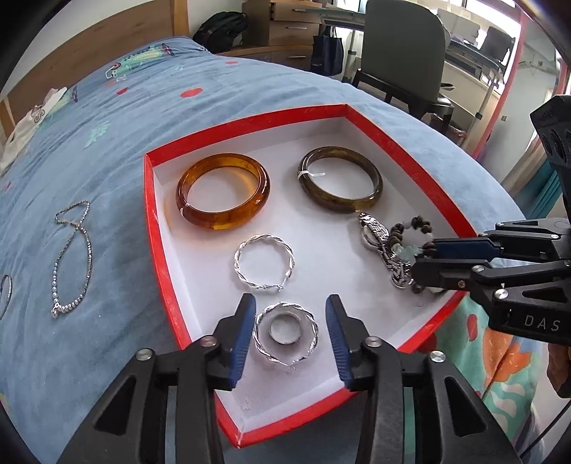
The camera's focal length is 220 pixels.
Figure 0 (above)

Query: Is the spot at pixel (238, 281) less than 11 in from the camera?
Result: yes
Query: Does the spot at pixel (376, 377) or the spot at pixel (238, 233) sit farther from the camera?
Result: the spot at pixel (238, 233)
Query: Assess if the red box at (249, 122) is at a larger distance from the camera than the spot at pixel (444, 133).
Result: no
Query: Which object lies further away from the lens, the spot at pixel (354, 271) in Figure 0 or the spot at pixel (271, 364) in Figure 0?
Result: the spot at pixel (354, 271) in Figure 0
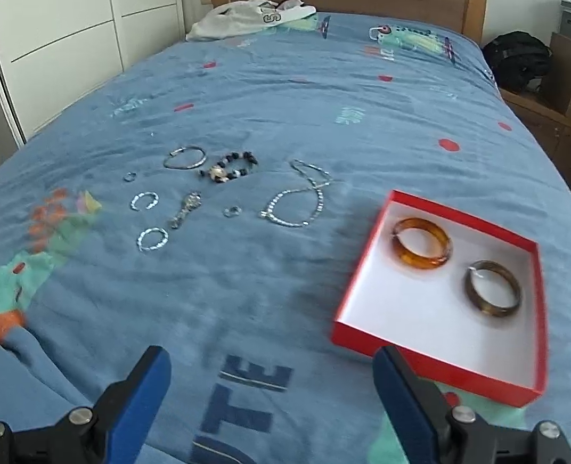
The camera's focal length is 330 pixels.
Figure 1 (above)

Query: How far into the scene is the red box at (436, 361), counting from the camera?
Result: 8.8 in
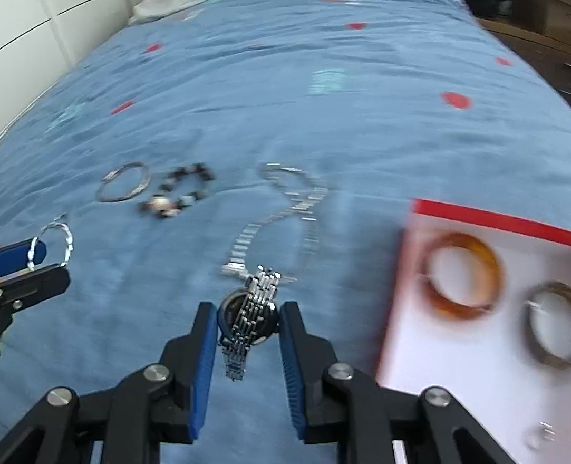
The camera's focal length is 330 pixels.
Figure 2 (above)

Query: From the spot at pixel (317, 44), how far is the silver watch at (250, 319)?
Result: 24.0 in
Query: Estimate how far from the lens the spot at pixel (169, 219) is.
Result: 11.9 in
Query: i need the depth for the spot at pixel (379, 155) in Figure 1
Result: 19.7 in
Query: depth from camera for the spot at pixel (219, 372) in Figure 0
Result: 2.6 in
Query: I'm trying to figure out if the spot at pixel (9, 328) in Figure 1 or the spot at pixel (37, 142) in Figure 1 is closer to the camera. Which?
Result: the spot at pixel (9, 328) in Figure 1
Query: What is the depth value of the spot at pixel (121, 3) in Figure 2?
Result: 55.8 in
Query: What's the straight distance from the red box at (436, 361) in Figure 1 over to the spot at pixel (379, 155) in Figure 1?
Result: 14.1 in
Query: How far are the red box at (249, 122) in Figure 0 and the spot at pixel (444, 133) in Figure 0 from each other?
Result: 50.6 in
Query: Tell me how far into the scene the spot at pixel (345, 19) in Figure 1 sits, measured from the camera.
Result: 50.3 in
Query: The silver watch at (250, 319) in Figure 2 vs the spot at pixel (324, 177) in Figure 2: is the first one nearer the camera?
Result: yes
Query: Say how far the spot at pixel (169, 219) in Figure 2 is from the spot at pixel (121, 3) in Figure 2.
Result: 77.7 in
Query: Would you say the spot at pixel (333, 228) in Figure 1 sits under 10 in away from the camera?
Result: no
